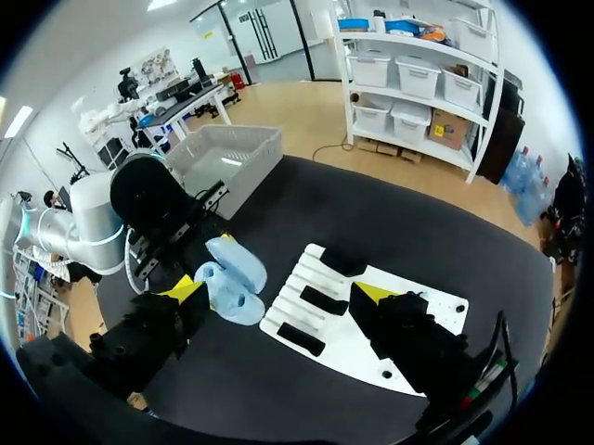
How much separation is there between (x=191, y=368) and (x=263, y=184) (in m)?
0.41

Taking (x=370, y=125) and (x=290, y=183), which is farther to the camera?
(x=370, y=125)

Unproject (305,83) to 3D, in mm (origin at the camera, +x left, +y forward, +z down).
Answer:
(-363, 2932, -2386)

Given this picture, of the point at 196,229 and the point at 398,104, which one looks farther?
the point at 398,104

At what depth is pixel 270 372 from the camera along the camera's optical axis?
0.21 meters

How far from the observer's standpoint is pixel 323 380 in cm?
19.2

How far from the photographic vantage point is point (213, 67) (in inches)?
143.46

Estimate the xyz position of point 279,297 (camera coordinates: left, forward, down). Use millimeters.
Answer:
(9, 275, 120)

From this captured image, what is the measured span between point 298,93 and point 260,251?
123.30 inches

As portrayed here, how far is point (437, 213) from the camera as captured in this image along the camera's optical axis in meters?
0.29

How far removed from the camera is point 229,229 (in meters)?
0.39

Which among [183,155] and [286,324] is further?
[183,155]

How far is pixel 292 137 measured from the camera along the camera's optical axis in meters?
1.91

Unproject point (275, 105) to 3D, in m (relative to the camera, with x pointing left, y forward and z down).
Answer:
(0.153, 2.573, -1.650)

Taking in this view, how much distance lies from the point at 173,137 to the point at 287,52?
2.63 m

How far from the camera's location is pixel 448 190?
1100mm

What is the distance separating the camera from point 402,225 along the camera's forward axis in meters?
0.30

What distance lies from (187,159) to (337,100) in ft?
7.89

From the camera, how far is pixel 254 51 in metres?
2.94

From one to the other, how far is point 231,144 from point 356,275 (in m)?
0.51

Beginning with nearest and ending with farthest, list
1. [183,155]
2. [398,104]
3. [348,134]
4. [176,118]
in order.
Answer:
[183,155]
[398,104]
[176,118]
[348,134]

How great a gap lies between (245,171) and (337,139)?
5.221 feet

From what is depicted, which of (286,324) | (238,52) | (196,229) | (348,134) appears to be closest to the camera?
(196,229)
